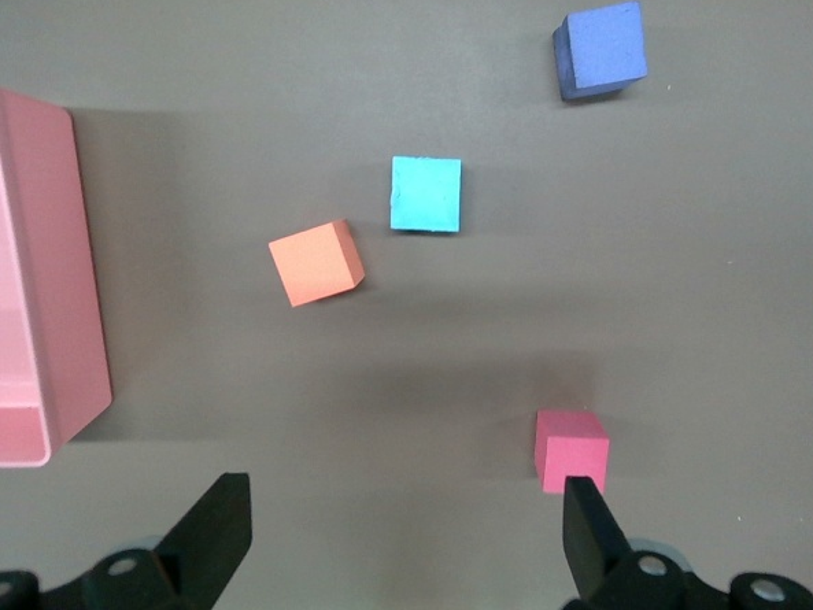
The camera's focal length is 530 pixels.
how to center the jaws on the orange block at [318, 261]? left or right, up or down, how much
left: 9.8 centimeters and up: 5.8 centimeters
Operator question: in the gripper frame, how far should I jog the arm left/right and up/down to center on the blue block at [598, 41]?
right: 13.5 centimeters and up: 23.5 centimeters
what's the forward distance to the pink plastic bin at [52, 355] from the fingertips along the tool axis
29.1 centimeters
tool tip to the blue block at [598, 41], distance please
39.1 centimeters
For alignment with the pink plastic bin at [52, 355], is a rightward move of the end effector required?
no
